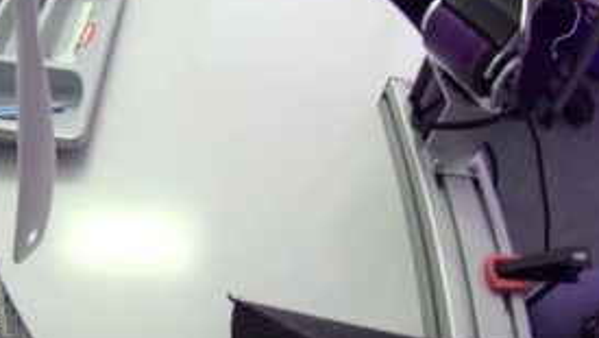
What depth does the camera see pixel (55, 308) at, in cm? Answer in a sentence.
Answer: Looking through the camera, pixel (55, 308) is about 29.7cm away.
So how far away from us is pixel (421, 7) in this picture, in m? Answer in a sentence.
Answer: Seen from the camera, pixel (421, 7) lies at a depth of 2.121m.
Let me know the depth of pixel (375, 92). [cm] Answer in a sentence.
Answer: Relative to the camera, pixel (375, 92) sits at a depth of 53.2cm.
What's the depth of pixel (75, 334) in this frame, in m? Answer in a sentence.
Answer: Pixel (75, 334) appears at a camera distance of 0.291m.
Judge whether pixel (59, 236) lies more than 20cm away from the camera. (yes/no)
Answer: yes
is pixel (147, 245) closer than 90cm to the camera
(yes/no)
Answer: yes
